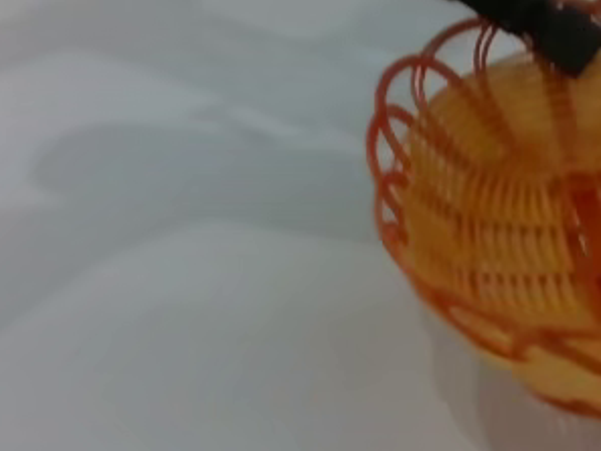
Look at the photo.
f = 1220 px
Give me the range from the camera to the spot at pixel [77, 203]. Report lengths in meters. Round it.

0.47

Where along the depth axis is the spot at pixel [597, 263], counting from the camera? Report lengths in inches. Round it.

15

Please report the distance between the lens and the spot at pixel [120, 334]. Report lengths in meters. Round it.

0.40

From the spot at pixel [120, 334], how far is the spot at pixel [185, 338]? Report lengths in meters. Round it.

0.02

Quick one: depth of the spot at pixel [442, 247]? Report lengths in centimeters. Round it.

36

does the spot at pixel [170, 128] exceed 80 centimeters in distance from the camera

no

